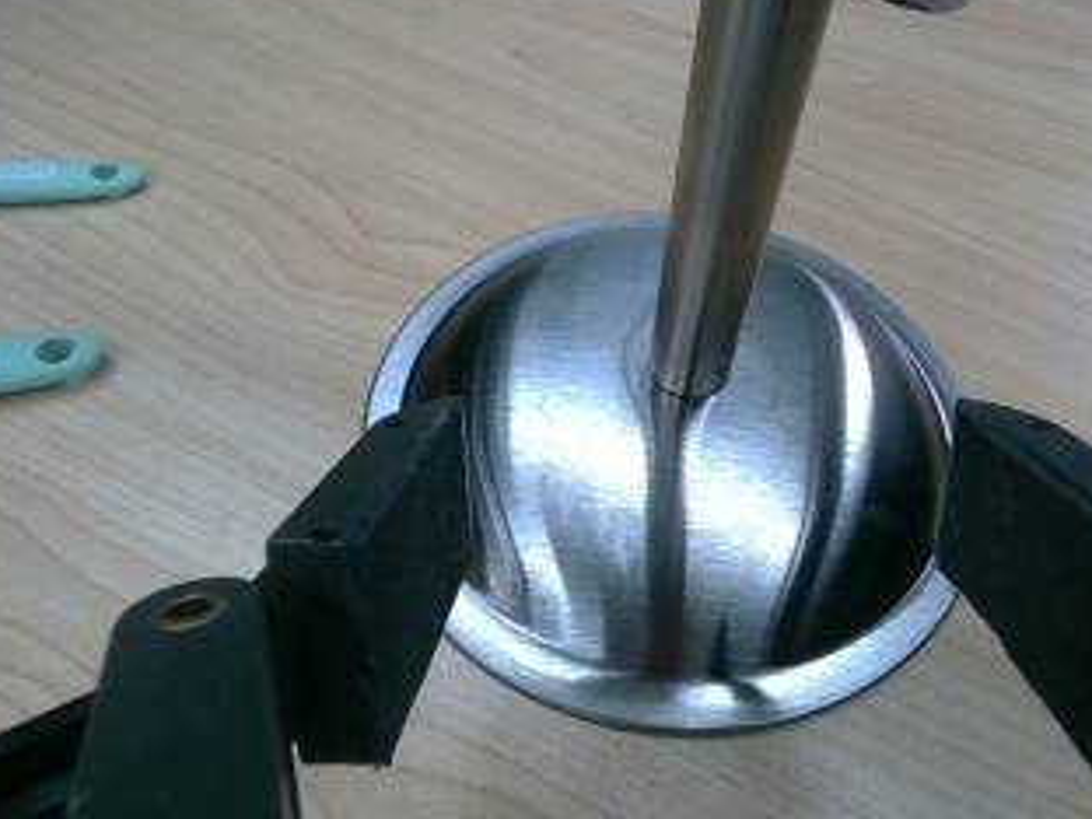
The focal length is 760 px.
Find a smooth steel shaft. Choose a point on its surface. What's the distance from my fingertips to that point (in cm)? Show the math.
Where the fingertips would meet: at (698, 457), depth ≈ 11.2 cm
Smooth steel shaft: at (761, 22), depth ≈ 10.3 cm
Forward = object depth - fingertip depth = 10.3 - 11.2 = -0.9 cm
Right of the fingertips ≈ 0.8 cm
Down from the fingertips ≈ -6.0 cm
Straight-line distance = sqrt(forward^2 + right^2 + down^2) = sqrt((-0.9)^2 + 0.8^2 + (-6.0)^2) = 6.1 cm
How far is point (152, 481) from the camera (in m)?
0.165
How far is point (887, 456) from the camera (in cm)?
17.5
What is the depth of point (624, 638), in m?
0.147
